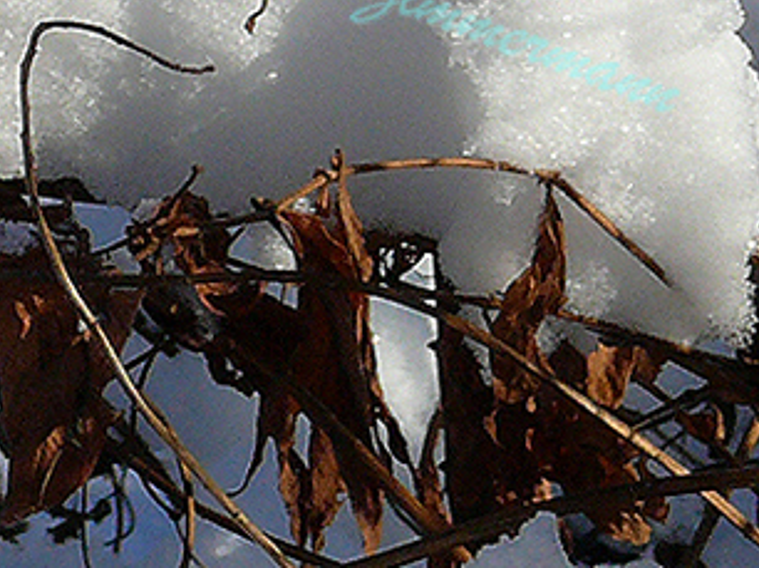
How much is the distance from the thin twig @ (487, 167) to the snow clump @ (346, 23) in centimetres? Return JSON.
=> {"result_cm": 5.9}
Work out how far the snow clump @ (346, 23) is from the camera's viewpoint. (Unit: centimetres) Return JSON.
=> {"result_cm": 52.8}
